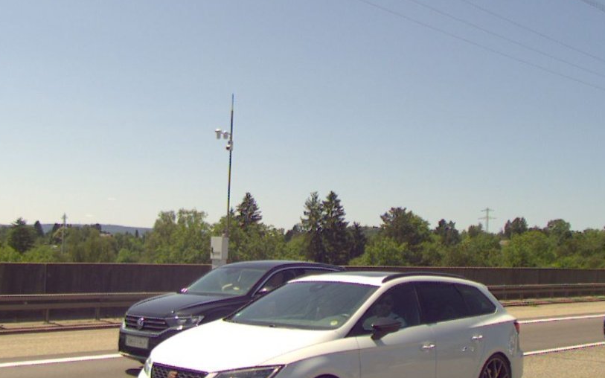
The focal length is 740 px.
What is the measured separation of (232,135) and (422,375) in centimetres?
1504

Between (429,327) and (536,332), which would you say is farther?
(536,332)

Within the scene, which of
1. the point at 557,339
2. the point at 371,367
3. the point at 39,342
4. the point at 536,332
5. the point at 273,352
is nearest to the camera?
the point at 273,352

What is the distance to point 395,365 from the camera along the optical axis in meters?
6.27

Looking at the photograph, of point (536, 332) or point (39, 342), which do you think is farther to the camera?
point (536, 332)

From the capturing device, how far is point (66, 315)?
17214 mm

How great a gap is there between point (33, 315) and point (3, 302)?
1.78 meters

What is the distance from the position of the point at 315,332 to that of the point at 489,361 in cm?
238

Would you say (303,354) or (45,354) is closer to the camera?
(303,354)

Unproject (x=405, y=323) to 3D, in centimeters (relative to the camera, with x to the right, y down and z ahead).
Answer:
(94, 120, 688)

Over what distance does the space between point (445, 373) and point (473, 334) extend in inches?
24.4

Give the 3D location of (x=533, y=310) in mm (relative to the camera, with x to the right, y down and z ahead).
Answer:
(7672, 3957, 25431)

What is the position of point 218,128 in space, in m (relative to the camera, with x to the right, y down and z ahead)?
(-2.39, -1.62, 20.78)

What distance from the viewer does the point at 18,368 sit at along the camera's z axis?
32.1 ft

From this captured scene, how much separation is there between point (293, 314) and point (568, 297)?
28408 millimetres

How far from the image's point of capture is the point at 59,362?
10.5 metres

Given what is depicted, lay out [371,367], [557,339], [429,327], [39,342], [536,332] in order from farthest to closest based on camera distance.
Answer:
1. [536,332]
2. [557,339]
3. [39,342]
4. [429,327]
5. [371,367]

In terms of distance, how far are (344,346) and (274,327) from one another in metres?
0.61

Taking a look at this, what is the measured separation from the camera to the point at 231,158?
20874 millimetres

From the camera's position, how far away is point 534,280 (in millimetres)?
33509

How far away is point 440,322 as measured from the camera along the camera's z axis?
6.97 m

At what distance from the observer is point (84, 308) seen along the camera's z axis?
17632mm

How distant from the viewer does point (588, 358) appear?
1224 centimetres
